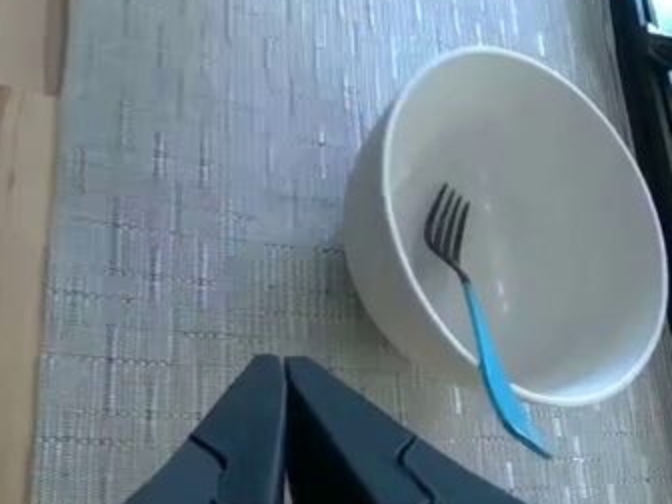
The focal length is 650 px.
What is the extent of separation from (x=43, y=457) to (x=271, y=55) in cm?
21.4

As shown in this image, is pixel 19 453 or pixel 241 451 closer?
pixel 241 451

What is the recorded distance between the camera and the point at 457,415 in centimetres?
32.3

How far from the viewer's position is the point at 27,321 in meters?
0.23

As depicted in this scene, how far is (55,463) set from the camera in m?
0.22

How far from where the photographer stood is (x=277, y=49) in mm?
327

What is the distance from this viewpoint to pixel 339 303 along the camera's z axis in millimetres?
305

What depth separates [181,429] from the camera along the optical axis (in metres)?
0.25

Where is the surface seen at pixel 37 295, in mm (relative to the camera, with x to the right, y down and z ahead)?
(-114, 16, 234)

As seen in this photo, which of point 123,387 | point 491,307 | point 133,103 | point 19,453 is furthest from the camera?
point 491,307

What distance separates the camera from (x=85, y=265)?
0.25 metres

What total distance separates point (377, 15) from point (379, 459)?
13.26 inches

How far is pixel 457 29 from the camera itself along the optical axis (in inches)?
15.84

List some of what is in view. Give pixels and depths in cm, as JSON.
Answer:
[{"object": "woven placemat", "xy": [179, 209], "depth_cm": 27.4}, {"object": "white bowl", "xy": [577, 269], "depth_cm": 32.9}, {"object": "blue handle", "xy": [467, 289], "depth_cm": 28.9}]

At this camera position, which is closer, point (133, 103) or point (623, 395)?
point (133, 103)

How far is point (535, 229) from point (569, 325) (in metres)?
0.06

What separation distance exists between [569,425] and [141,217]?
24.5 cm

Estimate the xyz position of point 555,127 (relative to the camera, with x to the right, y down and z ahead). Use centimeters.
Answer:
(9.9, -5.8, 32.4)
